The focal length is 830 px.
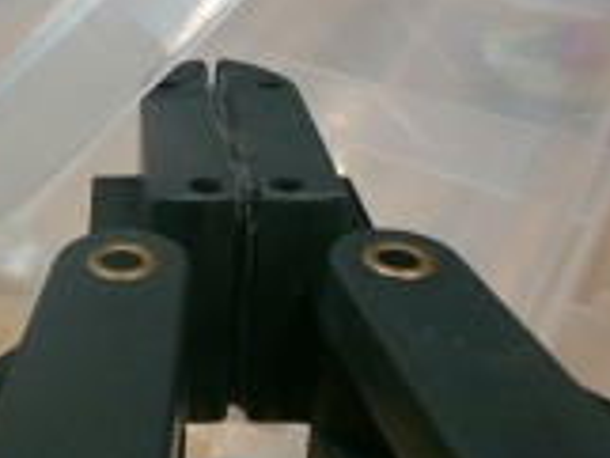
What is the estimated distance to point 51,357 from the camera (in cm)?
6.4

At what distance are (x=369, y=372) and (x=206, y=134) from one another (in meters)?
0.04

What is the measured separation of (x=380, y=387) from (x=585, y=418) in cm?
1.5

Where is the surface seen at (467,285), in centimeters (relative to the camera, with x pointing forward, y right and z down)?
(7.9, 1.4, 0.5)

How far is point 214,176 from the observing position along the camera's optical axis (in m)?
0.09

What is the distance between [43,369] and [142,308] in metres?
0.01

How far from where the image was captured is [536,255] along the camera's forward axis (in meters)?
0.33

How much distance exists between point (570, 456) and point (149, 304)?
0.03 m

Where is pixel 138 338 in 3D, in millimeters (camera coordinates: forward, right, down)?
(67, -14, 9)

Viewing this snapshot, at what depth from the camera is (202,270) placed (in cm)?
8.9

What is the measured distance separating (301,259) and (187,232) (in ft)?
0.04

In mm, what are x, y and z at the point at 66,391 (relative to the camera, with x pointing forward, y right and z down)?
(61, -18, 12)

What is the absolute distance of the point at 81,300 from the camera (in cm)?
7.1

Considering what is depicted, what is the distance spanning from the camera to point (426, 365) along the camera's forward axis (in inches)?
2.69

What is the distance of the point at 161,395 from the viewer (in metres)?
0.06

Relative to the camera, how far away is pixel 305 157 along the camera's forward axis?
0.10m

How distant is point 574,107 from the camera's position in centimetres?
37.4
